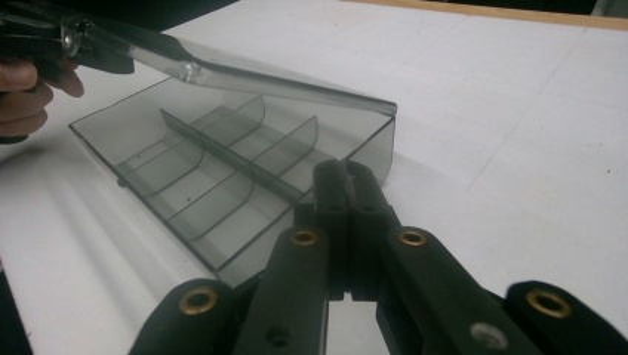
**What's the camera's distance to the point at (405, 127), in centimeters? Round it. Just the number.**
24

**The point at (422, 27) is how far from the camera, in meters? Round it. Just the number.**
0.38

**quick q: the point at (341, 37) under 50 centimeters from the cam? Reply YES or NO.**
YES

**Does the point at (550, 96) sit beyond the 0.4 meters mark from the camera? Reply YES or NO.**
NO

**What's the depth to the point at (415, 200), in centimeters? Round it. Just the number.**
19

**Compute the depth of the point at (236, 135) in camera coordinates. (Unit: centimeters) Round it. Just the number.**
26

